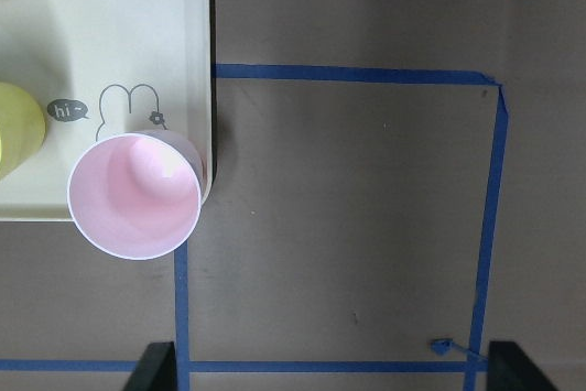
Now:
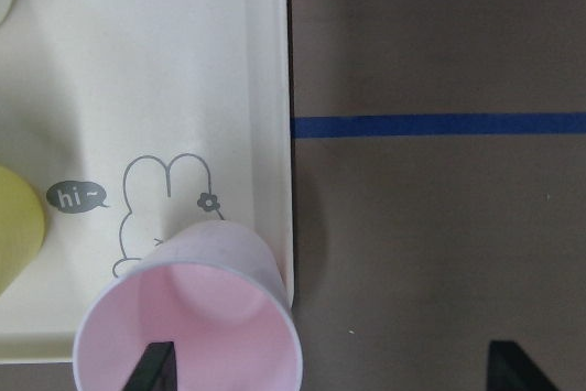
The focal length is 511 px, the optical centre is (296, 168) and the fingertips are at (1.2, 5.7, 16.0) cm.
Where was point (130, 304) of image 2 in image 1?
[101, 166]
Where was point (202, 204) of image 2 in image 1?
[152, 119]
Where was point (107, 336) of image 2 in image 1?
[86, 186]
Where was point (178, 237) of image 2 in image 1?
[134, 132]
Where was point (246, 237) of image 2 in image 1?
[181, 140]
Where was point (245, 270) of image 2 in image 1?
[177, 149]
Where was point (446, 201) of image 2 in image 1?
[317, 124]
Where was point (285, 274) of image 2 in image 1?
[206, 167]
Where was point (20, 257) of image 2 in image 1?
[30, 143]
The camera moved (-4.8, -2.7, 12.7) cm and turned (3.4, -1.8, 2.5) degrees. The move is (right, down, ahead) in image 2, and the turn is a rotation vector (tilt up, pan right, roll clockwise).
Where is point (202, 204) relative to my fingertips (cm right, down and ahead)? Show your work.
Same point in image 1: (152, 119)
Lens distortion: small
With the camera's turn undone = (152, 119) rotated by (-3.4, 1.8, -2.5) degrees = (168, 156)
Disparity in y = 156 - 204 = -48 px
Pixels from centre = 156 - 168 = -12 px
Depth = (focal length * move down - pixels from centre * move ahead) / disparity = (511 * (-2.7) - (-12) * 12.7) / (-48) = (-1379.7 - (-152.4)) / (-48) = -1227.3 / (-48) = 25.6 cm
Right of the camera = (x - centre x) * depth / focal length = (202 - 296) * 25.6 / 511 = -4.7 cm
Down from the camera = (y - centre y) * depth / focal length = (204 - 168) * 25.6 / 511 = 1.8 cm
From the fingertips = (right, down, depth) - fingertips = (-4.7, 1.8, 25.6) - (1.2, 5.7, 16.0) = (-5.9, -3.9, 9.6) cm
Between the fingers? no
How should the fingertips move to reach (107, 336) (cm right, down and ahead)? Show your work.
Same point in image 1: (86, 186)
Lens distortion: small
With the camera's turn undone = (86, 186) rotated by (-3.4, 1.8, -2.5) degrees = (105, 225)
Disparity in y = 225 - 336 = -111 px
Pixels from centre = 225 - 168 = 57 px
Depth = (focal length * move down - pixels from centre * move ahead) / disparity = (511 * (-2.7) - 57 * 12.7) / (-111) = (-1379.7 - 723.9) / (-111) = -2103.6 / (-111) = 19.0 cm
Right of the camera = (x - centre x) * depth / focal length = (107 - 296) * 19.0 / 511 = -7.0 cm
Down from the camera = (y - centre y) * depth / focal length = (336 - 168) * 19.0 / 511 = 6.2 cm
From the fingertips = (right, down, depth) - fingertips = (-7.0, 6.2, 19.0) - (1.2, 5.7, 16.0) = (-8.2, 0.5, 3.0) cm
Between the fingers? no
